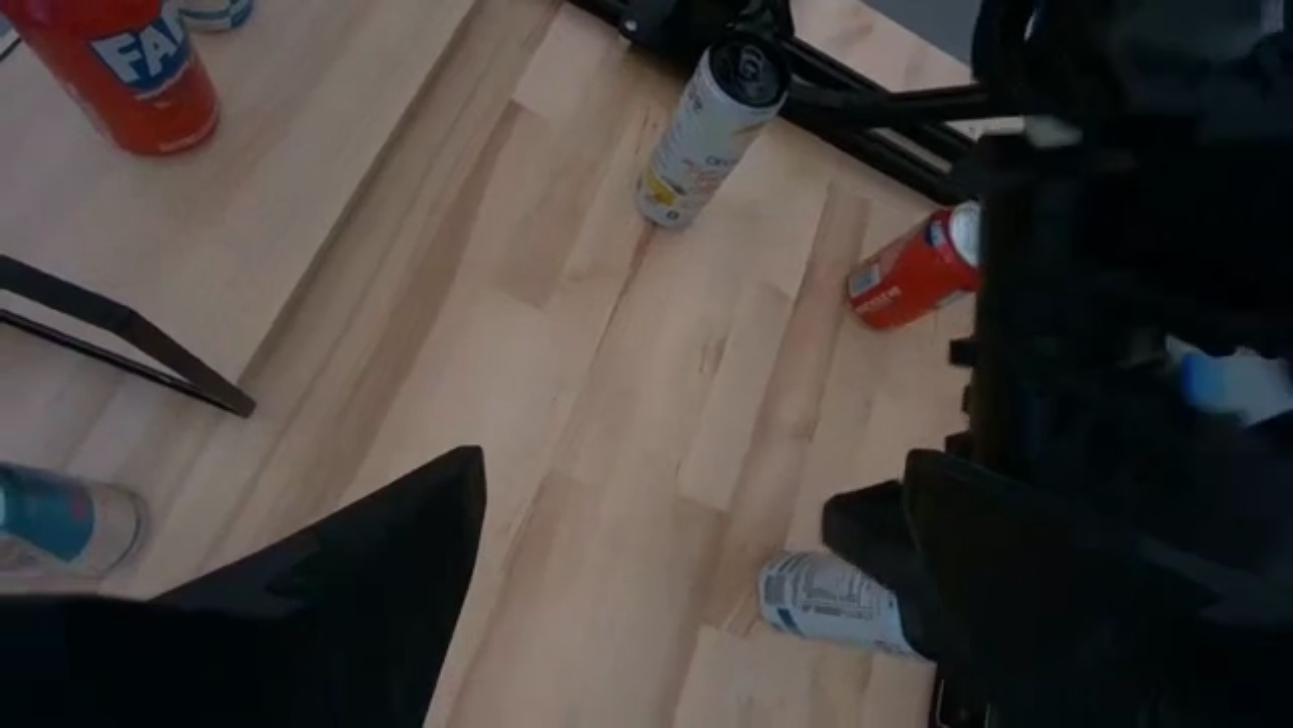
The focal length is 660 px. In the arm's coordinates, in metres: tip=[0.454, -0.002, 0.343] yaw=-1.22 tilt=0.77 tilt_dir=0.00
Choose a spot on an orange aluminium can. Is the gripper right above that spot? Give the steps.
Orange aluminium can: at (114, 49)
Going straight down, the gripper lands at: (499, 582)
Gap right in the image ≈ -0.210 m
Gap up in the image ≈ 0.226 m
Image right, in the arm's axes = (cos(yaw), sin(yaw)) = (cos(-1.22), sin(-1.22)) = (0.344, -0.939)
Image up, in the arm's axes = (-sin(yaw), cos(yaw)) = (0.939, 0.344)
Move = gap right × image right + gap up × image up = -0.210 × (0.344, -0.939) + 0.226 × (0.939, 0.344) = (0.140, 0.275) m
New position = tip + move = (0.454, -0.002) + (0.140, 0.275) = (0.594, 0.273) m
Distance to move = √(0.140² + 0.275²) = 0.309 m
Lined up (within 0.02 m)? 0.309 ≥ 0.02, so no
